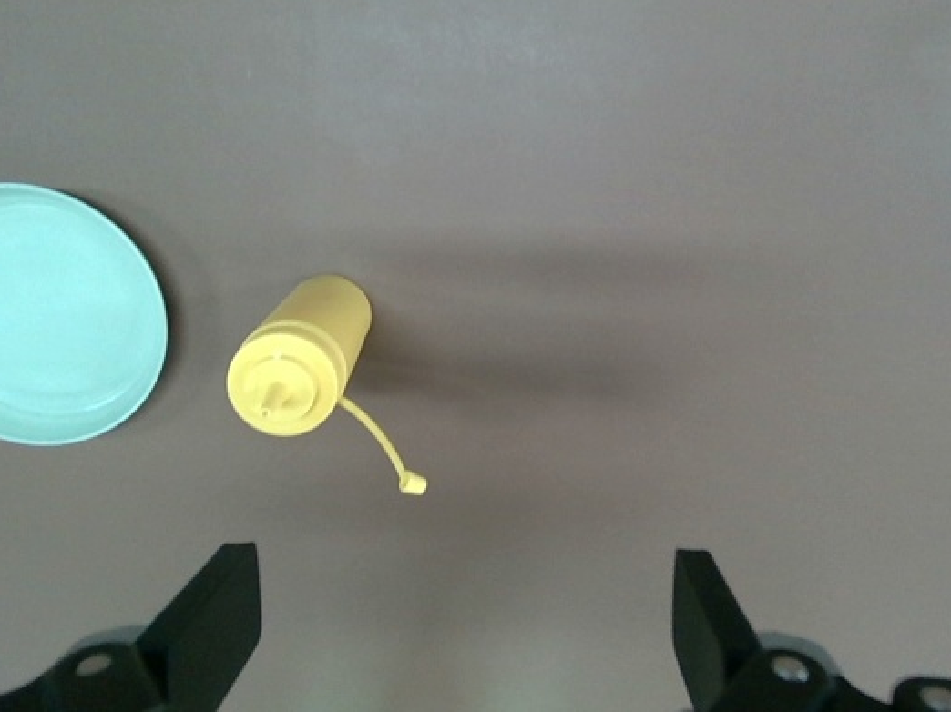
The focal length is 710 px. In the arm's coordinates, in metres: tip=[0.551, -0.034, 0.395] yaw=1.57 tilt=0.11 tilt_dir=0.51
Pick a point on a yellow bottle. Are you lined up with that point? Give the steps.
Yellow bottle: at (290, 368)
Where the gripper would land: (472, 275)
Gap right in the image: about -0.100 m
Gap up in the image: about -0.021 m
Image right, in the arm's axes = (cos(yaw), sin(yaw)) = (cos(1.57), sin(1.57)) = (0.001, 1.000)
Image up, in the arm's axes = (-sin(yaw), cos(yaw)) = (-1.000, 0.001)
Move = gap right * image right + gap up * image up = -0.100 * (0.001, 1.000) + (-0.021) * (-1.000, 0.001) = (0.021, -0.100) m
Goal = tip + move = (0.551, -0.034) + (0.021, -0.100) = (0.572, -0.134) m
Distance to move = sqrt(0.021^2 + (-0.100)^2) = 0.102 m
Lined up (within 0.02 m)? 0.102 >= 0.02, so no
